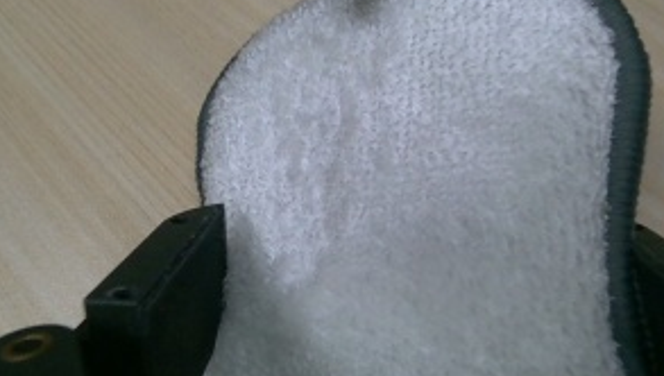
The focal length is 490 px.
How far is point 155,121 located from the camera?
135mm

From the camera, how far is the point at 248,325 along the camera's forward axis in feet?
0.29

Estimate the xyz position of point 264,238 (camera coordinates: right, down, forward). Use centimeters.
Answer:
(-1.3, 1.0, 9.4)

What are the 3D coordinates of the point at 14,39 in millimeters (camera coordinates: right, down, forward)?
(-96, -45, 152)

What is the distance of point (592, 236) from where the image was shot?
75 millimetres

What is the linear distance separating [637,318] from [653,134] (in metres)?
0.07

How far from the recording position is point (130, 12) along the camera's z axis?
151 millimetres

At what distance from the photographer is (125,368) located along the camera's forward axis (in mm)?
64

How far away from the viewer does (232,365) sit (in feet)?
0.28

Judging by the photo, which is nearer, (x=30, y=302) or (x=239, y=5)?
(x=30, y=302)

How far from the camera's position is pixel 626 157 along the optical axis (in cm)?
7.6

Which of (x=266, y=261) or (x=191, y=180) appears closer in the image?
(x=266, y=261)

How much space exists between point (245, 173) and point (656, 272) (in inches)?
2.84

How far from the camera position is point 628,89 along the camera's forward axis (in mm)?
78

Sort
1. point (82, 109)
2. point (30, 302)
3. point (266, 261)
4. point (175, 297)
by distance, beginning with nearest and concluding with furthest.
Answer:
point (175, 297) < point (266, 261) < point (30, 302) < point (82, 109)

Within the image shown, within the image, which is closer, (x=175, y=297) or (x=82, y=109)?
(x=175, y=297)

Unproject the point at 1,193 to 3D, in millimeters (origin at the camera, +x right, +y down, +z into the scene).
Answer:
(-87, 2, 131)

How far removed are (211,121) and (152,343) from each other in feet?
0.17

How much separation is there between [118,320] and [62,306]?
0.07 meters

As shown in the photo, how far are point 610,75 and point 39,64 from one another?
14.9cm

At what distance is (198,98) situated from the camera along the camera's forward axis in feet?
0.45

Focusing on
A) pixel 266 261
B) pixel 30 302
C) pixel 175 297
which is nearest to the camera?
pixel 175 297
